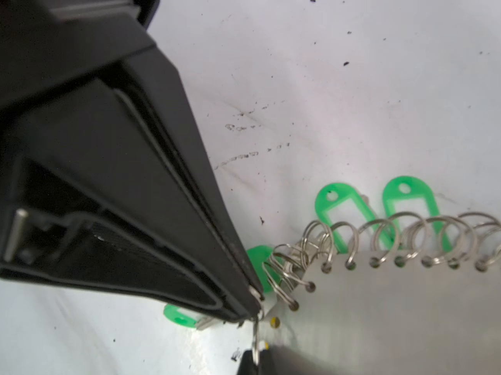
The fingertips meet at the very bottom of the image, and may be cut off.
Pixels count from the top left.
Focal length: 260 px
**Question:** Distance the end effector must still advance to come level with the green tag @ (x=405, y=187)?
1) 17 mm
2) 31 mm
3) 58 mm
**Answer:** 3)

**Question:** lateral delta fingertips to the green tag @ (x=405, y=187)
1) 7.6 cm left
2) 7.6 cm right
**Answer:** 2)

